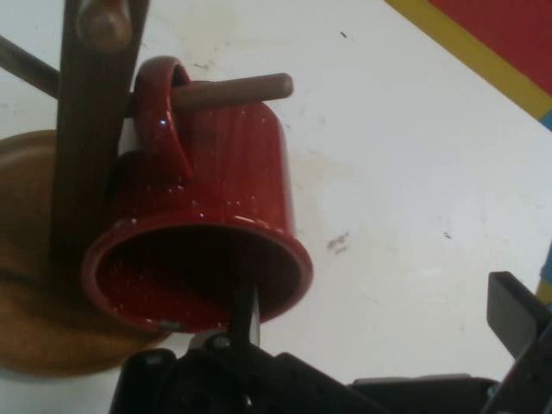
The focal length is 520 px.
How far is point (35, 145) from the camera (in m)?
0.31
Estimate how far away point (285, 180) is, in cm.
24.2
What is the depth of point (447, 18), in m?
0.78
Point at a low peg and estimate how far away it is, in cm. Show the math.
Pixel: (232, 89)
Edge pixels: (171, 97), (293, 87)
Apparent span = sqrt((293 - 171)**2 + (97 - 87)**2) = 122 px
Actual span ~ 4.7 cm
Depth = focal length * actual span / apparent span = 520 * 4.7 / 122 = 20.0 cm
